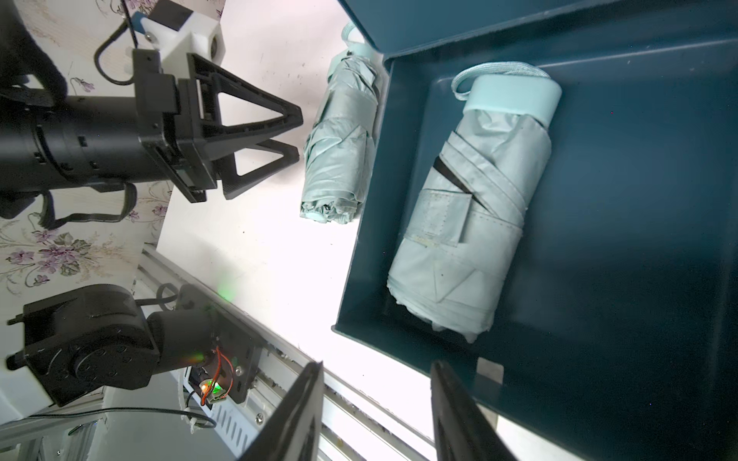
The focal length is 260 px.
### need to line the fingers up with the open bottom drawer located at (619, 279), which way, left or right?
For the open bottom drawer located at (619, 279), it's right.

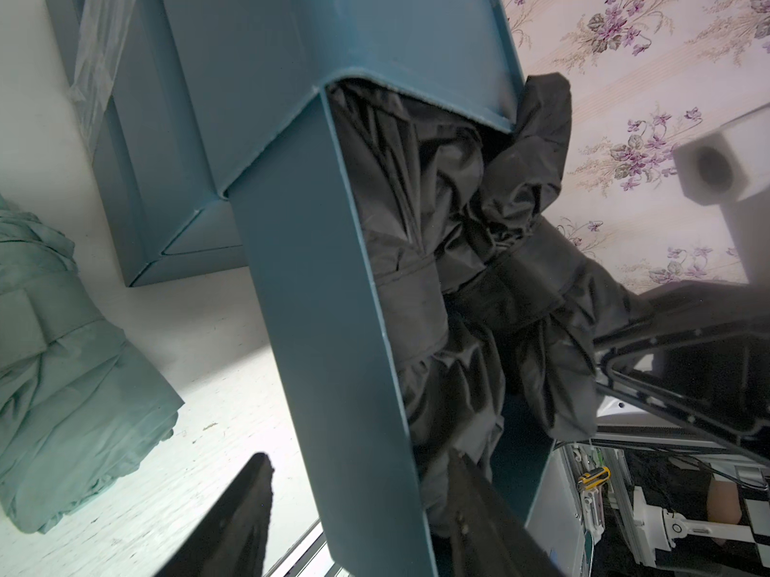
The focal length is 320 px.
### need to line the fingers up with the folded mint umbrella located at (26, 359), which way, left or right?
For the folded mint umbrella located at (26, 359), it's left.

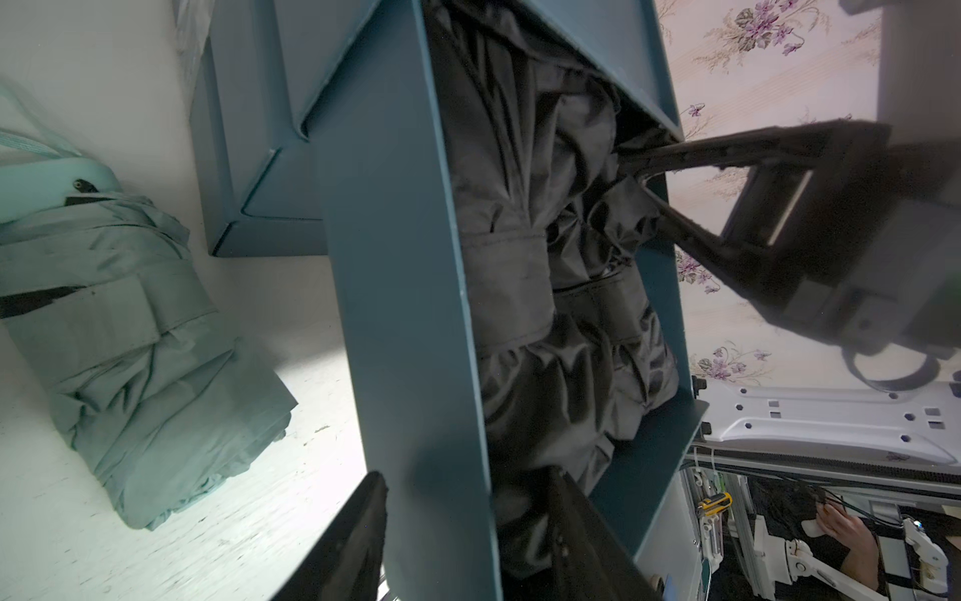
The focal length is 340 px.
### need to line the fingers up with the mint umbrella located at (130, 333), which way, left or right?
For the mint umbrella located at (130, 333), it's left.

